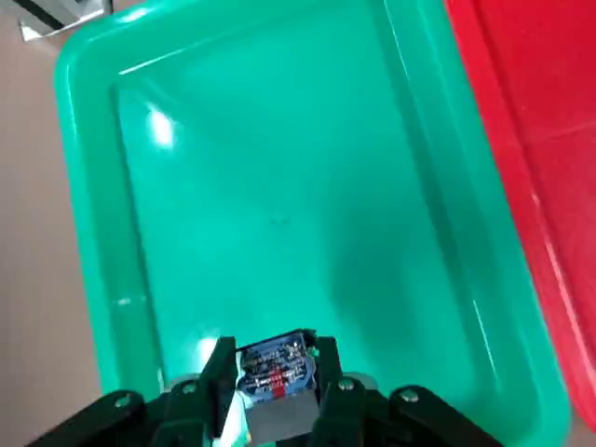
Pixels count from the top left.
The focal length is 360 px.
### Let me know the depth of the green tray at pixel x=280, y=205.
About 9.7 inches

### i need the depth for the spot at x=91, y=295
About 9.4 inches

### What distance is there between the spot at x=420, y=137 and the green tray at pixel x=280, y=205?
About 4.0 inches

